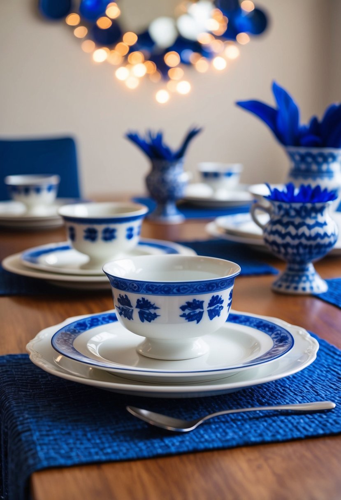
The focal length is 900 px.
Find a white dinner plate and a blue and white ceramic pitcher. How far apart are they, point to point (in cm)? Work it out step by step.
White dinner plate: pixel (174, 391), depth ≈ 73.5 cm
Blue and white ceramic pitcher: pixel (298, 240), depth ≈ 113.4 cm
Gap in the image plane ≈ 20.2 cm
Depth gap = 113.4 - 73.5 = 39.9 cm
Distance = sqrt(gap in the image plane^2 + depth gap^2) = sqrt(20.2^2 + 39.9^2) = 44.7 cm
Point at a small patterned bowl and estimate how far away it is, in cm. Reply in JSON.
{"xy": [172, 300], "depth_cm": 79.6}
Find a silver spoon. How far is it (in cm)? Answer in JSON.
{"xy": [195, 423], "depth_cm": 73.0}
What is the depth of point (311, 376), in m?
0.84
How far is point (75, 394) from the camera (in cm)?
79.0
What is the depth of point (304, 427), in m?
0.73
